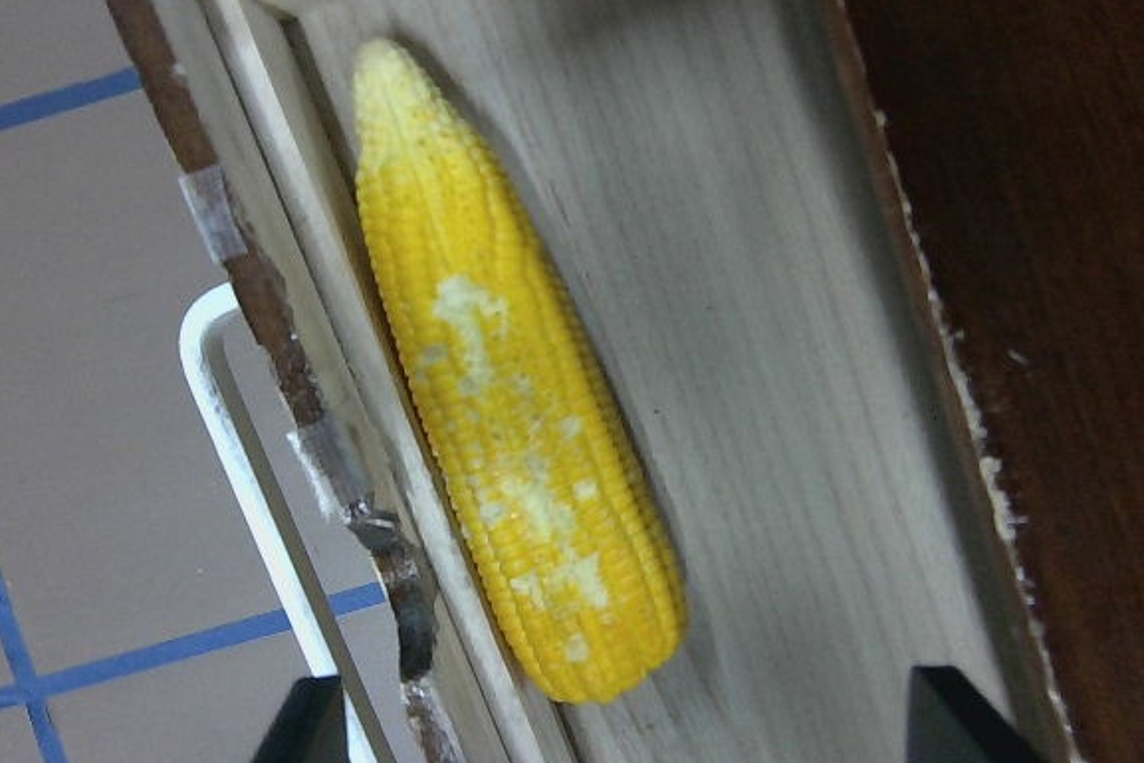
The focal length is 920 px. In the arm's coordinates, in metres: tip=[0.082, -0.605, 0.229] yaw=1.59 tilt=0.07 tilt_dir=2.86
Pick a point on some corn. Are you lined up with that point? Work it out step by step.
Corn: pixel (564, 530)
Spot straight below the gripper: (595, 576)
Error right in the picture ≈ -0.008 m
Error up in the picture ≈ 0.012 m
Picture right, in the arm's axes = (cos(yaw), sin(yaw)) = (cos(1.59), sin(1.59)) = (-0.019, 1.000)
Picture up, in the arm's axes = (-sin(yaw), cos(yaw)) = (-1.000, -0.019)
Move = error right × picture right + error up × picture up = -0.008 × (-0.019, 1.000) + 0.012 × (-1.000, -0.019) = (-0.012, -0.008) m
New position = tip + move = (0.082, -0.605) + (-0.012, -0.008) = (0.070, -0.613) m
Distance to move = √((-0.012)² + (-0.008)²) = 0.014 m
Lined up (within 0.02 m)? 0.014 < 0.02, so yes
